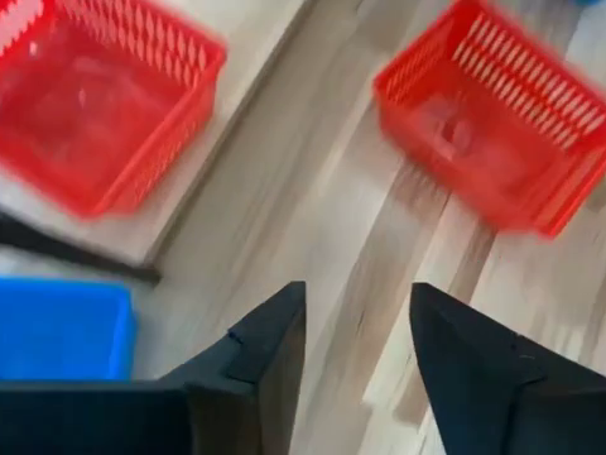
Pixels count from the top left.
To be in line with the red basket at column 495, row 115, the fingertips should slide 124 mm to the right.
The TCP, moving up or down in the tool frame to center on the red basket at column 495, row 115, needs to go 31 mm up.
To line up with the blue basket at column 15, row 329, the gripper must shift left.
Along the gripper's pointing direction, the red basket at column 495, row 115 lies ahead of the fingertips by 247 mm.
